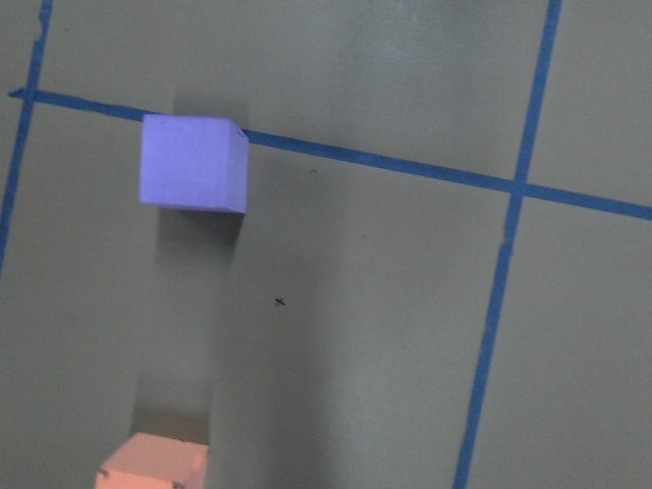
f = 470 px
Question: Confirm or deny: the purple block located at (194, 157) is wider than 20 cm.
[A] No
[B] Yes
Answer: A

